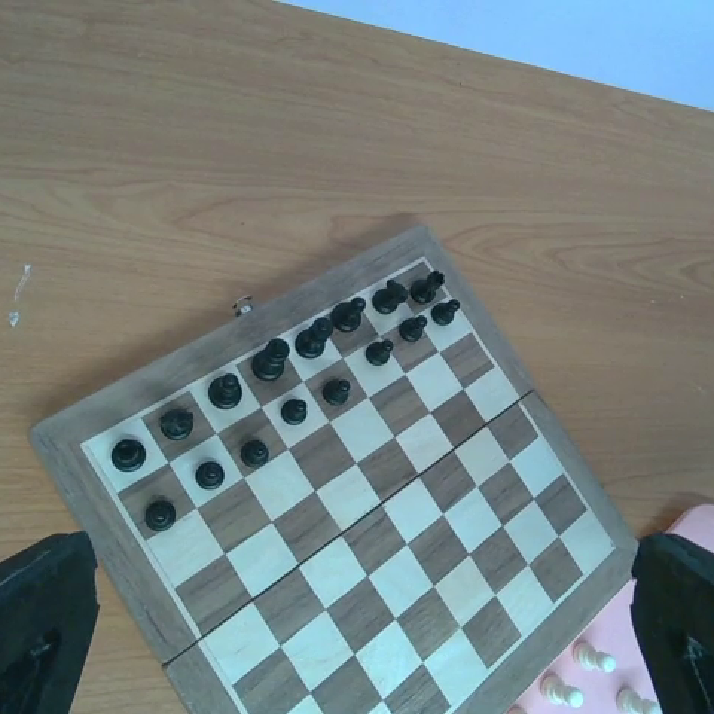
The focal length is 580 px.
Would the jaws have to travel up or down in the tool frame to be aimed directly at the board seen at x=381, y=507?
down
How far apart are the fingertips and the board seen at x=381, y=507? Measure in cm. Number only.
26.4
